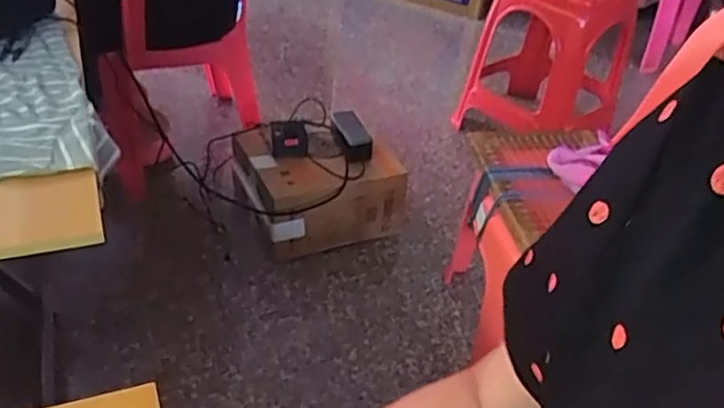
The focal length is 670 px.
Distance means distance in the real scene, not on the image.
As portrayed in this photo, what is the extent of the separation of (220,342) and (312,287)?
22.0 centimetres

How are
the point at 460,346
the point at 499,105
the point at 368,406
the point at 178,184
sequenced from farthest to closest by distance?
the point at 499,105 → the point at 178,184 → the point at 460,346 → the point at 368,406

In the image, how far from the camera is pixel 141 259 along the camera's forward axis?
1275 mm

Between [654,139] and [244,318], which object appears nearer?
[654,139]

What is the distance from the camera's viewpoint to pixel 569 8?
1.564 metres

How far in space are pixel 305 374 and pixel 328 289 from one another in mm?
217

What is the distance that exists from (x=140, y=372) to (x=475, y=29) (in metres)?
1.822

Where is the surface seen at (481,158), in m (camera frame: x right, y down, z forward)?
(0.199, -0.076, 1.111)

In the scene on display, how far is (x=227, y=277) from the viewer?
1.302 m

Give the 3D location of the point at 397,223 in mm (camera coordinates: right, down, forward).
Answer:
(78, 41, 1444)

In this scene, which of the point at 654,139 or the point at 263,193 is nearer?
the point at 654,139

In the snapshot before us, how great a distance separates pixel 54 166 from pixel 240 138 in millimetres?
764

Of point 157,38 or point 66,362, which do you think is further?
point 157,38

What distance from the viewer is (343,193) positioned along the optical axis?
1322 millimetres

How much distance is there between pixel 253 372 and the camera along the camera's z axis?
113.5cm

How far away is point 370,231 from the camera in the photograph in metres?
1.415

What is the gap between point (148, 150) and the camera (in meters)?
1.543

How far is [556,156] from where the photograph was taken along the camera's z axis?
104.4 centimetres

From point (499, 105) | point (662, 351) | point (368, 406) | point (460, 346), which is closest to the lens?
point (662, 351)

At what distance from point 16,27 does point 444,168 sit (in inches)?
40.40

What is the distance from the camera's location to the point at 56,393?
1.066 meters

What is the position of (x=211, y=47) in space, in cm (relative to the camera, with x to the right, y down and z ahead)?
(-31.6, -32.9, 140.0)

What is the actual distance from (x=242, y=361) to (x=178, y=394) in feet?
0.388
